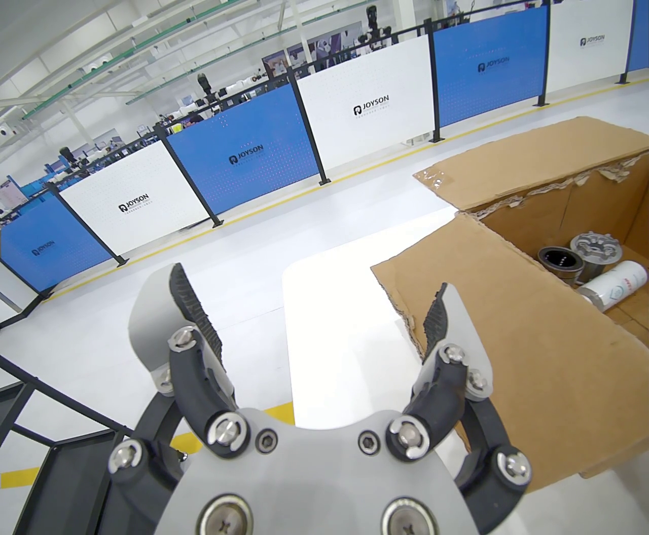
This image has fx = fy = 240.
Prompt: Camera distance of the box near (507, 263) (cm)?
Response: Its depth is about 20.6 cm.

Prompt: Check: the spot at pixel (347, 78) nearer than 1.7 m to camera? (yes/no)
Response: no

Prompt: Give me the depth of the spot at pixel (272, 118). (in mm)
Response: 2384 mm, roughly.

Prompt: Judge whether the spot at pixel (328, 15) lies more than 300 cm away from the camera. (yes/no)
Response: yes

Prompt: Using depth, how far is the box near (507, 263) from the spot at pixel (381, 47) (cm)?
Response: My estimate is 321.8 cm.

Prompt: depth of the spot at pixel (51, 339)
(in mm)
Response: About 2052 mm.

